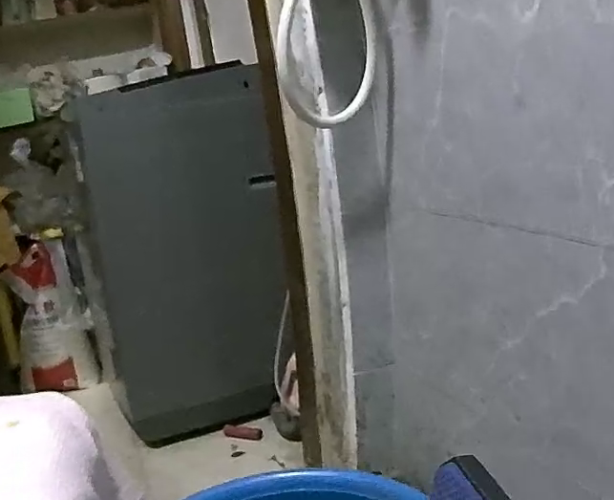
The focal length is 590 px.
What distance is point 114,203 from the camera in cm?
120.2

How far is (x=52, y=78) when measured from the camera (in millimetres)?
1890

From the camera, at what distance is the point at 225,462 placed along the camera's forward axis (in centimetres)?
126.2

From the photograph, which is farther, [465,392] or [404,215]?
[404,215]

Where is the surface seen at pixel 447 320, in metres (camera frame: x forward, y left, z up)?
(0.912, -0.226, -0.108)

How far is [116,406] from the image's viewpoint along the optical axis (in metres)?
1.58

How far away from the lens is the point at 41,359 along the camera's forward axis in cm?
165.7

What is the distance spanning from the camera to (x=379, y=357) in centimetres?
108.3

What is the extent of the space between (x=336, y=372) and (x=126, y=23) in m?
1.59

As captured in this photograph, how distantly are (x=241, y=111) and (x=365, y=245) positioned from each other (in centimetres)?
48.7

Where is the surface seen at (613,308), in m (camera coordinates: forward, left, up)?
(0.590, -0.347, -0.057)

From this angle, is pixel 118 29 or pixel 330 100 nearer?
pixel 330 100

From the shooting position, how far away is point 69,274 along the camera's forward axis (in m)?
1.74

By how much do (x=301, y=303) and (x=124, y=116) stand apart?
0.55m

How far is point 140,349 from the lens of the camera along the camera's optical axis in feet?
4.19

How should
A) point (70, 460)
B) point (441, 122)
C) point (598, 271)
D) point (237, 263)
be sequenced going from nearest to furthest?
point (70, 460) → point (598, 271) → point (441, 122) → point (237, 263)

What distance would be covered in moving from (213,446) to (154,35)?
150.5 centimetres

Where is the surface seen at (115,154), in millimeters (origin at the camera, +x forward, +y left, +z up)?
(1189, 402, 208)

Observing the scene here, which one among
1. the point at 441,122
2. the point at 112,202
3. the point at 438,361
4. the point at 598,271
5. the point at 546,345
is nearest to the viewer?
the point at 598,271

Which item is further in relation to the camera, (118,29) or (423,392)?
(118,29)

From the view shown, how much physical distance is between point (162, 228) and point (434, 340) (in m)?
0.64

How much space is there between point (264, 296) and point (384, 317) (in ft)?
1.32

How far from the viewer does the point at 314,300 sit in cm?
105.5
